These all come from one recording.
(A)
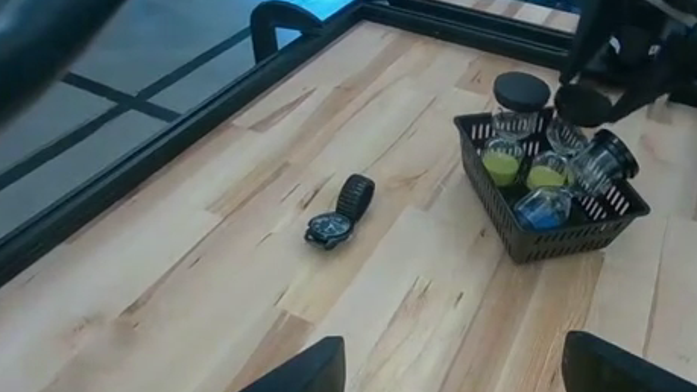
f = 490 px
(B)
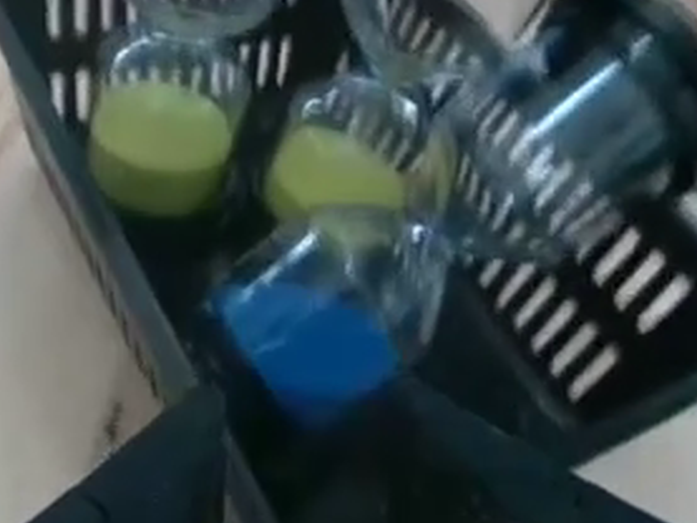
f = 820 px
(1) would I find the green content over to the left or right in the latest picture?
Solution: left
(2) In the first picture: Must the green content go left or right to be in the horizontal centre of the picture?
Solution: left
